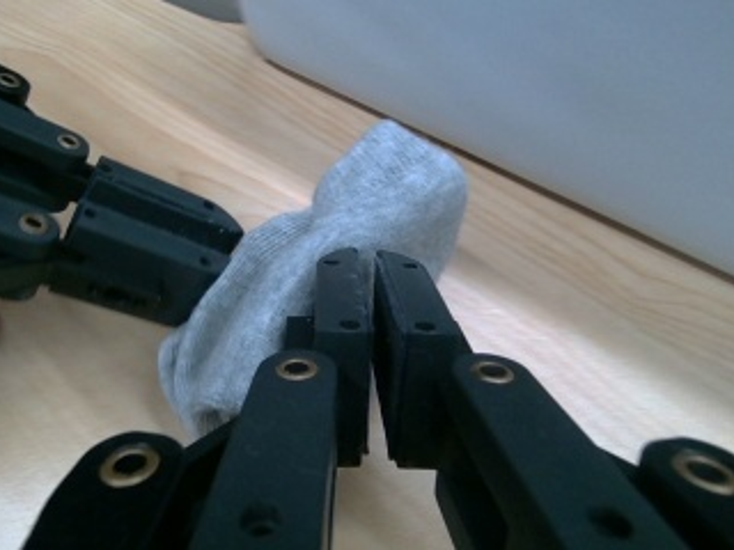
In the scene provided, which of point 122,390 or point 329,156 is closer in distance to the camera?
point 122,390

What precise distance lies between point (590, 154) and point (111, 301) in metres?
0.138

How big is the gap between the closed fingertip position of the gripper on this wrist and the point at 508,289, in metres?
0.058

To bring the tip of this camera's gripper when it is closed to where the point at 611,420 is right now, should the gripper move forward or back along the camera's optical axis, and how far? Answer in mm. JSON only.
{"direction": "forward", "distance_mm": 19}

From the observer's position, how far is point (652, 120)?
133mm

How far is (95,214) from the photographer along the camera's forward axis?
0.360 feet

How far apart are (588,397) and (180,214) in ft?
0.371

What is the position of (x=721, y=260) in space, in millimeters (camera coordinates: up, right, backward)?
(4, 101, -151)

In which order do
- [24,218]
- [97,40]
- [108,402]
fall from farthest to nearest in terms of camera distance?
[97,40]
[108,402]
[24,218]

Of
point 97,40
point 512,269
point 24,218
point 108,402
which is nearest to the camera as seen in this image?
point 24,218

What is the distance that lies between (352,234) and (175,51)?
175 mm

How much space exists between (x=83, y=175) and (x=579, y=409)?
0.141m

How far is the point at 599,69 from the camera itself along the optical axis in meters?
0.131

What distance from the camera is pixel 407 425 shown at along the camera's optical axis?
0.076 meters

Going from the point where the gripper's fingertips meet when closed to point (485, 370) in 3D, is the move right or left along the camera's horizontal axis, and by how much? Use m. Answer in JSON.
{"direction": "right", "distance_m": 0.017}

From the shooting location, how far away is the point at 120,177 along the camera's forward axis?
0.112 metres

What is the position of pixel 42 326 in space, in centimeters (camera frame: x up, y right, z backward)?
(-1.5, -9.6, -13.9)

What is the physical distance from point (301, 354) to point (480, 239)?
0.349ft

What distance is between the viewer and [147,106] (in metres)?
0.195

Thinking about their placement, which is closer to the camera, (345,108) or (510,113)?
(510,113)

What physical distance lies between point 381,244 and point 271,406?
0.142 ft

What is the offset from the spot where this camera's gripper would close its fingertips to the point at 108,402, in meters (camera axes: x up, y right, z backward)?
(-0.028, -0.068, -0.015)

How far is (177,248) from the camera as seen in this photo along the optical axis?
0.343 ft

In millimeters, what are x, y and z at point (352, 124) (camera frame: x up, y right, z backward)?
(58, -6, -191)

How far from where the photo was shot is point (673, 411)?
0.440ft

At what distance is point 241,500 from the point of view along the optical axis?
0.156ft

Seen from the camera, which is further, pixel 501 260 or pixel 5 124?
pixel 501 260
